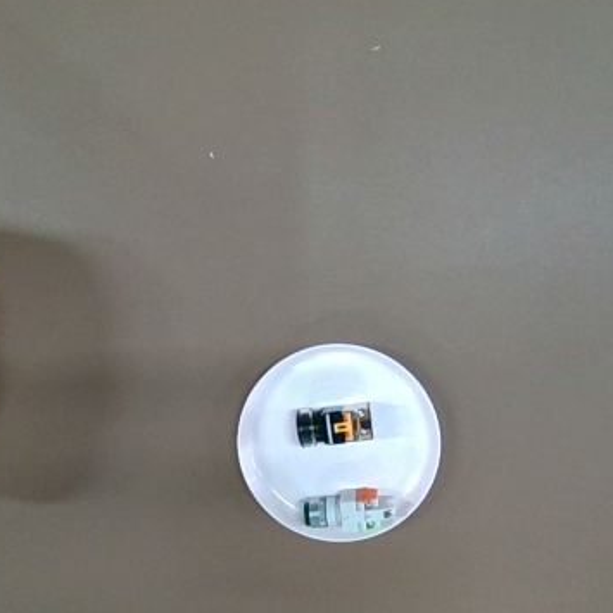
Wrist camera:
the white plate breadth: 18.4 cm.
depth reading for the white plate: 61.8 cm.
